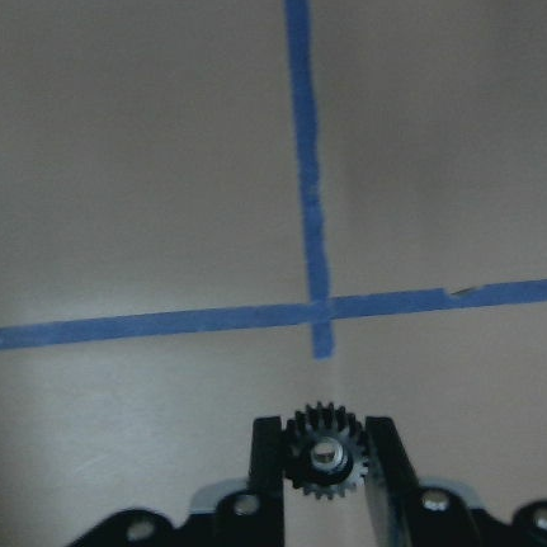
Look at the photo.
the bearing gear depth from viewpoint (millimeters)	145
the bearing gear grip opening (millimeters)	19
